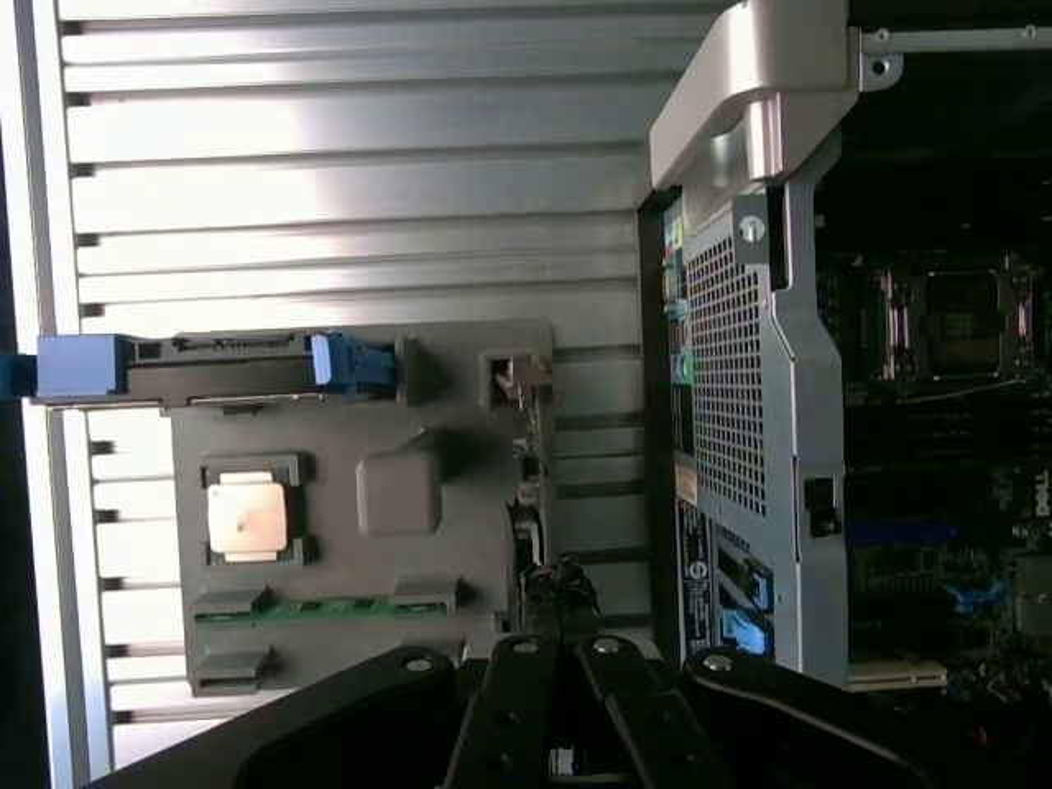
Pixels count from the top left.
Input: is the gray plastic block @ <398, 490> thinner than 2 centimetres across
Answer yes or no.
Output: no
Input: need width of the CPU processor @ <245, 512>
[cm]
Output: My estimate is 4.1 centimetres.
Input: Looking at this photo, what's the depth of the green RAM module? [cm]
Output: The green RAM module sits about 35.4 centimetres away.
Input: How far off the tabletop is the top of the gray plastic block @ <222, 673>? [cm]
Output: Its top is 3.1 centimetres up.
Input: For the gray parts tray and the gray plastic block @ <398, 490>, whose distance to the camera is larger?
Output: The gray parts tray, I'd say.
